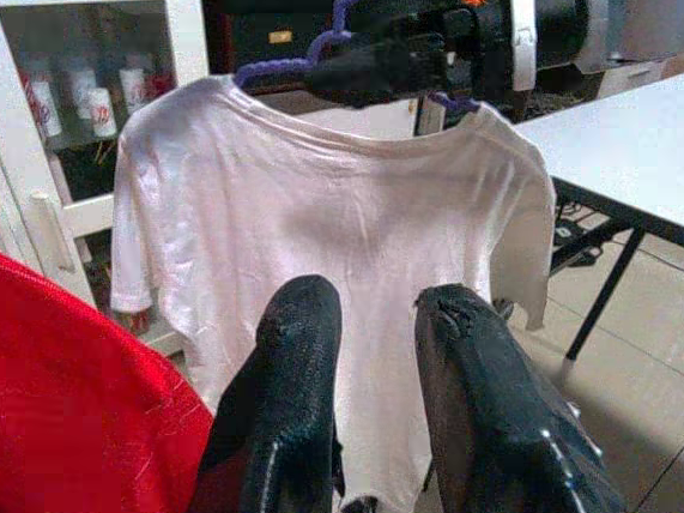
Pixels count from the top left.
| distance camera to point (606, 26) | 22.3 centimetres. |
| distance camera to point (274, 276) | 47.4 centimetres. |
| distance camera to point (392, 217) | 44.8 centimetres. |
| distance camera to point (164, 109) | 39.5 centimetres. |
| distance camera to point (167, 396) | 23.4 centimetres. |
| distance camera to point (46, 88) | 78.1 centimetres. |
